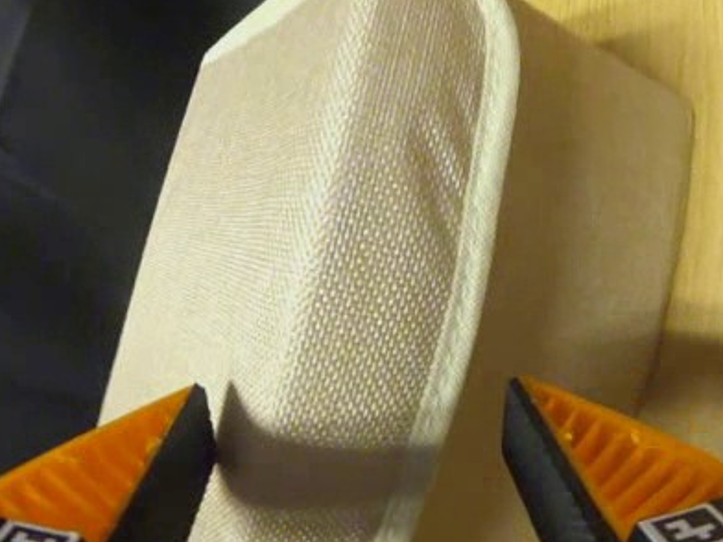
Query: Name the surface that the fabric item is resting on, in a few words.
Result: a light wooden surface
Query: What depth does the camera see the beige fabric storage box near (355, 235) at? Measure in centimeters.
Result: approximately 14.2 cm
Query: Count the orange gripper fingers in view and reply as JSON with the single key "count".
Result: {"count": 2}
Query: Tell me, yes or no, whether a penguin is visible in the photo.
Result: No, there isn't one.
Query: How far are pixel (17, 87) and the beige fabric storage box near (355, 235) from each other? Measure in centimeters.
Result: approximately 74.3 cm
